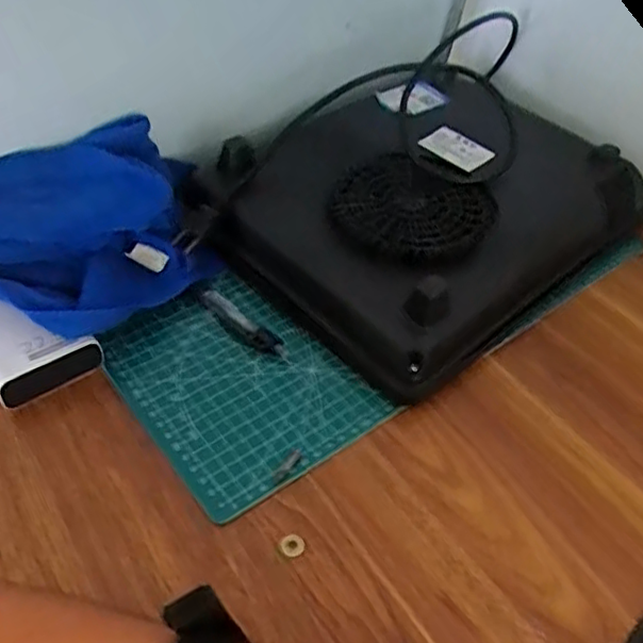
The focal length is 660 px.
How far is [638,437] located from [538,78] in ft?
1.34

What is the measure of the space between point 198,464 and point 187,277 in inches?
5.88

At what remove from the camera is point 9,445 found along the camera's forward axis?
39.7 centimetres

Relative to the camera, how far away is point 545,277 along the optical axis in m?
0.51

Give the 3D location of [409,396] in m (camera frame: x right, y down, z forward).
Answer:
(0.059, 0.050, 0.438)

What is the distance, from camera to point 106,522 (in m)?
0.36

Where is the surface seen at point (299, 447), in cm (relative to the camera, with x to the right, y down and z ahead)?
(-1.3, 7.7, 40.4)

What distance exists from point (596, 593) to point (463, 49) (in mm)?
562

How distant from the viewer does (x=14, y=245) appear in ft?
1.43

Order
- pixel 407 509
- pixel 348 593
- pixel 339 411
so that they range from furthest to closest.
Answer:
1. pixel 339 411
2. pixel 407 509
3. pixel 348 593

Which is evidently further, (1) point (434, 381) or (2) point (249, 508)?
(1) point (434, 381)

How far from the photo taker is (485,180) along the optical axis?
53.1cm

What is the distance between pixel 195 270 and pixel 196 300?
22mm

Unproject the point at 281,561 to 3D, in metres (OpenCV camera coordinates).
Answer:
(-0.022, 0.130, 0.356)

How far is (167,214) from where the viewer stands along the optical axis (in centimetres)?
48.6

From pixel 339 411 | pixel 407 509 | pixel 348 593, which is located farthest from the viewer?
pixel 339 411

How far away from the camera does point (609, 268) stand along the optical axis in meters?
0.54

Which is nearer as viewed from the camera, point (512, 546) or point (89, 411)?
point (512, 546)

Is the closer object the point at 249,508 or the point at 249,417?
the point at 249,508

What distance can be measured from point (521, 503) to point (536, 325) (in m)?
0.15

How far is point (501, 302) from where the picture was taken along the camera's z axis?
473mm

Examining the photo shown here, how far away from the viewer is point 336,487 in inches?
15.23
